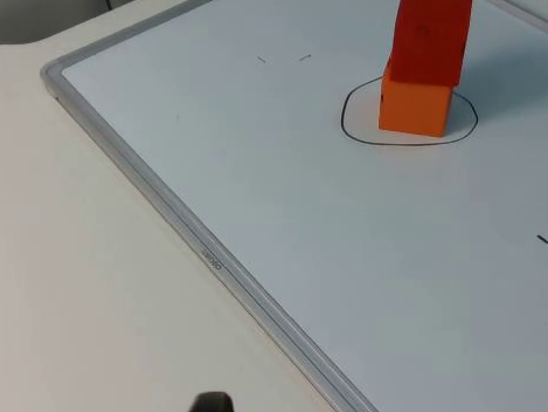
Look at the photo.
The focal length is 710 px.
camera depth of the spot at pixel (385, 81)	0.538 meters
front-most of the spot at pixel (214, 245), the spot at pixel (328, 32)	the spot at pixel (214, 245)
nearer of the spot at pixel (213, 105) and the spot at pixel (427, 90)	the spot at pixel (427, 90)
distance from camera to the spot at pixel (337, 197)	0.531 meters
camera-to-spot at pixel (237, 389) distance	0.431 meters
